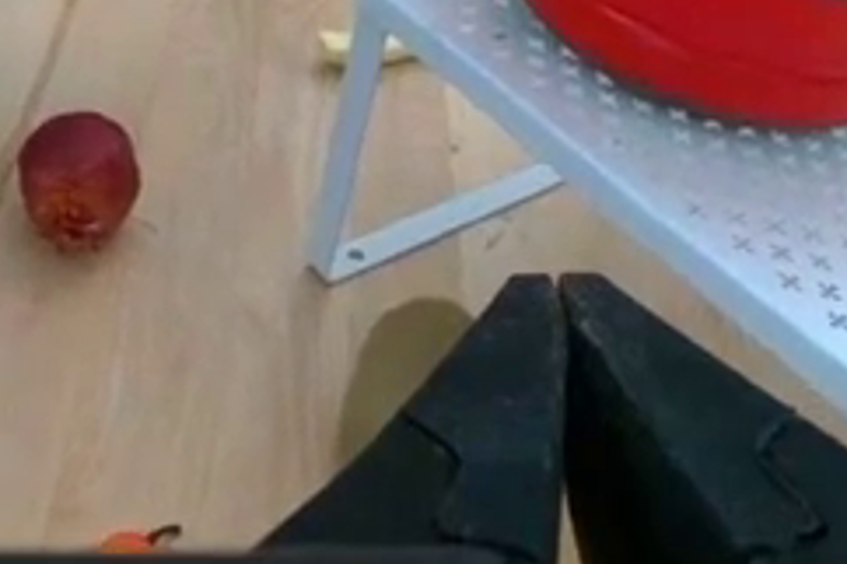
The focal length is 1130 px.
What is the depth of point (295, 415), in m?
0.397
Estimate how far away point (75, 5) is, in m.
0.561
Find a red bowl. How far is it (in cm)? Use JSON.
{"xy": [768, 26], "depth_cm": 30.1}
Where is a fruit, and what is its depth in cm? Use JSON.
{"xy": [75, 166], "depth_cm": 41.6}
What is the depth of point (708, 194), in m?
0.321
